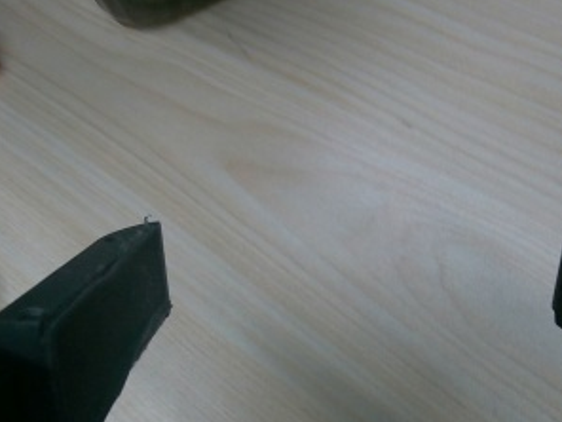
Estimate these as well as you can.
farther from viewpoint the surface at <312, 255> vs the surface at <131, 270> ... surface at <312, 255>
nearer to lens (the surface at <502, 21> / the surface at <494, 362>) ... surface at <494, 362>
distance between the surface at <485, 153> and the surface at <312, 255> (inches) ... 3.2
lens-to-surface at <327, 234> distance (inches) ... 6.0
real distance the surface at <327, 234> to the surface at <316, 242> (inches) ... 0.2
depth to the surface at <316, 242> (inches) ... 5.9
